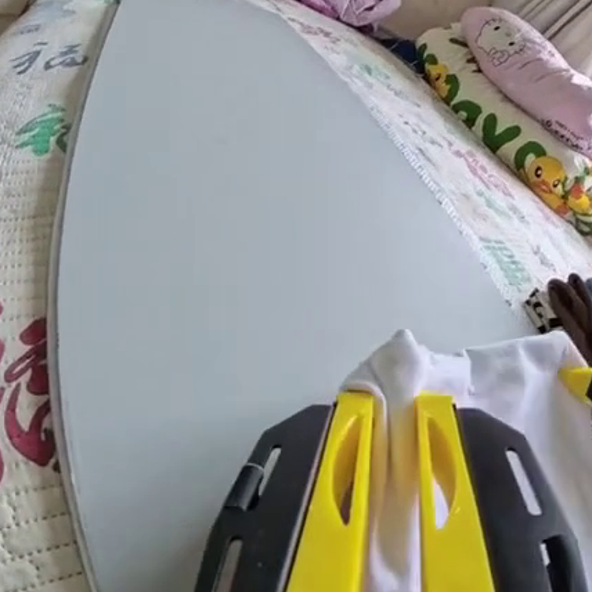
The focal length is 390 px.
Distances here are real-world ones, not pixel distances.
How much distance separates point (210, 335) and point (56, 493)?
11.9 cm

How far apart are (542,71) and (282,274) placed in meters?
1.377

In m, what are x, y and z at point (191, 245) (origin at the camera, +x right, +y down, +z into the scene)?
(-0.073, -0.036, 0.273)

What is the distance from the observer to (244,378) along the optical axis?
0.713 ft

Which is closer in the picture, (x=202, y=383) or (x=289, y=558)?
(x=289, y=558)

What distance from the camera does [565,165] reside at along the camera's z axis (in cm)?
103.0

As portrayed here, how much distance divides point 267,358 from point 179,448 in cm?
7.7

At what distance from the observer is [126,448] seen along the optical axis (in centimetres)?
16.6

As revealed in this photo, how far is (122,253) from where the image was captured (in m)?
0.244

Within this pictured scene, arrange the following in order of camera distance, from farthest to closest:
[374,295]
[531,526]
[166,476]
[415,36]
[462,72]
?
1. [415,36]
2. [462,72]
3. [374,295]
4. [166,476]
5. [531,526]

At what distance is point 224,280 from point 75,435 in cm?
13.5

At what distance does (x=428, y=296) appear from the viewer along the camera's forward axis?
357 millimetres

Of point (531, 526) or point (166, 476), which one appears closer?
point (531, 526)

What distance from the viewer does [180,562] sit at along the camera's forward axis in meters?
0.139

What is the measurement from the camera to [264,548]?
2.62 inches

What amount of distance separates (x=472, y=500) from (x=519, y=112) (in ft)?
4.844

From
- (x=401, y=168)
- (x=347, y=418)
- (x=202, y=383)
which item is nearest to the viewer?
(x=347, y=418)

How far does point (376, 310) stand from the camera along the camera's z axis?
30.7cm

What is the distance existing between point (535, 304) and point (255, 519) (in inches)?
20.97

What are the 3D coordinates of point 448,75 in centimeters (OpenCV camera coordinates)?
(53.1, -89.4, 134.7)

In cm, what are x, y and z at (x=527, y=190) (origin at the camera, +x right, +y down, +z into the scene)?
(70.8, -37.4, 108.6)

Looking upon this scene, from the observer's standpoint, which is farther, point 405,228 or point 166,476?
point 405,228

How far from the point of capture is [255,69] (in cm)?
58.7
